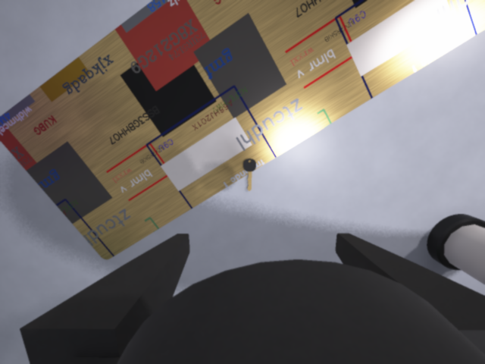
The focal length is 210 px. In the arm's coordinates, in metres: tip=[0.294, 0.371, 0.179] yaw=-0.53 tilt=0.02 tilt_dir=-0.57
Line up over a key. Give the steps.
Key: pixel (249, 169)
Spot straight below the gripper: (249, 177)
Error right in the image ~ 0.001 m
Error up in the image ~ 0.012 m
Image right, in the arm's axes = (cos(yaw), sin(yaw)) = (cos(-0.53), sin(-0.53)) = (0.863, -0.506)
Image up, in the arm's axes = (-sin(yaw), cos(yaw)) = (0.506, 0.863)
Move = error right * image right + error up * image up = 0.001 * (0.863, -0.506) + 0.012 * (0.506, 0.863) = (0.007, 0.010) m
New position = tip + move = (0.294, 0.371) + (0.007, 0.010) = (0.301, 0.381) m
Length of the move = sqrt(0.007**2 + 0.010**2) = 0.012 m
Already lined up (within 0.02 m)? 0.012 < 0.02, so yes
